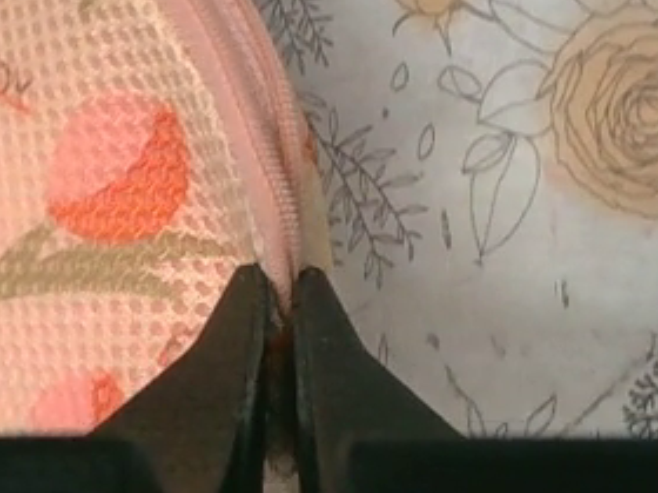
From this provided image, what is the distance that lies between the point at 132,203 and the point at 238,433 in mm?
76

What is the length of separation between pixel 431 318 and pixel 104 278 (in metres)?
0.082

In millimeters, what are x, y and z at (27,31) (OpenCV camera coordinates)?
(-49, -35, 161)

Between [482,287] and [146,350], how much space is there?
0.267 feet

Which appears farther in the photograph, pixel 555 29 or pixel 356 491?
pixel 555 29

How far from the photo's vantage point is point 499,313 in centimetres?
21.0

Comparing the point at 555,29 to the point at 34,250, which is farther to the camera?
the point at 555,29

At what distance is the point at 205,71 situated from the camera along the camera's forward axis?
0.145 meters

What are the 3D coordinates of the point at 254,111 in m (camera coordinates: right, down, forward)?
(-0.011, -0.020, 0.145)

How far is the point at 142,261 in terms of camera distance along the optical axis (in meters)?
0.156

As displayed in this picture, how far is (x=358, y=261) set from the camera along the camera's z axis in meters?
0.228

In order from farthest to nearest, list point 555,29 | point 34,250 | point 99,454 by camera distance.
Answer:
point 555,29
point 34,250
point 99,454

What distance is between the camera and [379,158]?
0.223 m

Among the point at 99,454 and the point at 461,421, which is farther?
the point at 461,421

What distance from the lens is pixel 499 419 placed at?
21.2cm

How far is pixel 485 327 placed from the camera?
212 millimetres

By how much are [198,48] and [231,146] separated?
0.60 inches

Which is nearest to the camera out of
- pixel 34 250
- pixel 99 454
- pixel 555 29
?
pixel 99 454

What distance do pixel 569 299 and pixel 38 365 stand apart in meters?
0.101

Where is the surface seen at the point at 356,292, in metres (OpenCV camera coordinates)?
(0.006, 0.010, 0.229)

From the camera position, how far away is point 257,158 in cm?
14.4

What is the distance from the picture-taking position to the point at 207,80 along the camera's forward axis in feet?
0.476
